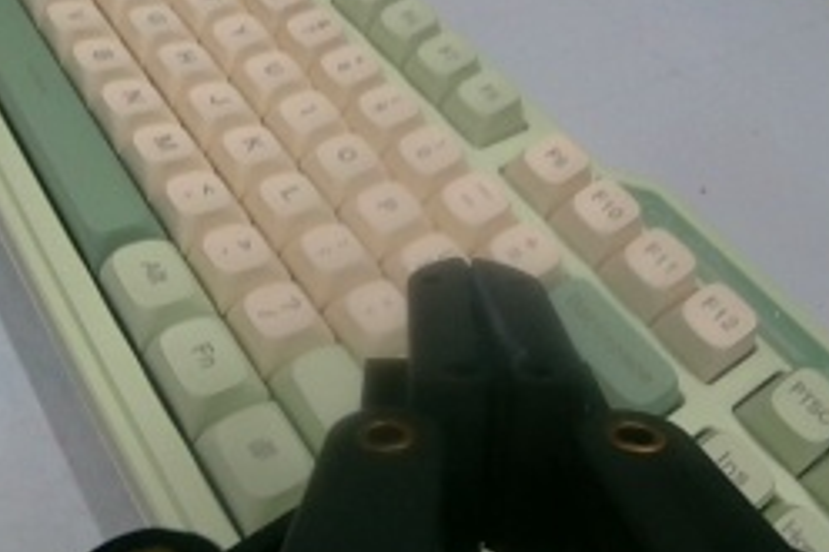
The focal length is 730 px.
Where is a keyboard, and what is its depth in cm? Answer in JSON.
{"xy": [245, 138], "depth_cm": 18.2}
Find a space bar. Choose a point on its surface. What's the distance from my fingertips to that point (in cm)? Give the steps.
Where the fingertips would meet: pixel (467, 343), depth ~ 11.2 cm
Space bar: pixel (101, 209), depth ~ 16.3 cm
Forward = object depth - fingertip depth = 16.3 - 11.2 = 5.1 cm
Right of the fingertips ~ -7.8 cm
Down from the fingertips ~ -2.7 cm
Straight-line distance = sqrt(forward**2 + right**2 + down**2) = sqrt(5.1**2 + (-7.8)**2 + (-2.7)**2) = 9.7 cm
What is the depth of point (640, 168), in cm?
25.6
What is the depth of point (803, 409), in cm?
15.3
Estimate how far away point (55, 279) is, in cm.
15.8
